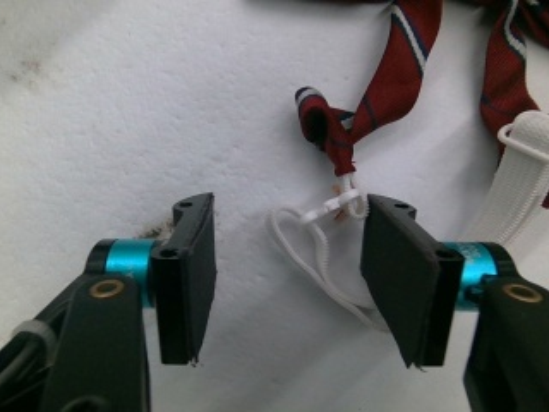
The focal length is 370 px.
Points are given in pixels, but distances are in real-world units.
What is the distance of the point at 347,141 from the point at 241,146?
0.032 meters

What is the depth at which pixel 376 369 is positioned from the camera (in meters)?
0.110

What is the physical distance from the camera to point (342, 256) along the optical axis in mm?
113

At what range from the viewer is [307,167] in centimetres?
11.5

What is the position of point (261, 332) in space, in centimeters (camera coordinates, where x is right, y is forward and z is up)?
(-0.4, 11.1, -3.8)

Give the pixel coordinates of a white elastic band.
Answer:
(529, 162)

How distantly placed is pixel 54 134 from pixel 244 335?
3.43 inches

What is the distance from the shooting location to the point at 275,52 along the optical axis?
118mm

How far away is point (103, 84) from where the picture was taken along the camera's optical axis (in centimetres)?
11.6

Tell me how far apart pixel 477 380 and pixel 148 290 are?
0.206ft

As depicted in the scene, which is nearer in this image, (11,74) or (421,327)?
(421,327)

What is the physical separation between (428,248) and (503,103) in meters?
0.069

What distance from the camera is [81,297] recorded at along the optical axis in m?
0.061

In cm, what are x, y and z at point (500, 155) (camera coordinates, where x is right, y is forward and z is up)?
(6.3, 10.7, 1.4)

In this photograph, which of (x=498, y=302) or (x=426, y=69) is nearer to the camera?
(x=498, y=302)

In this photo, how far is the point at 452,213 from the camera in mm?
114

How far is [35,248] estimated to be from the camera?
0.112 m
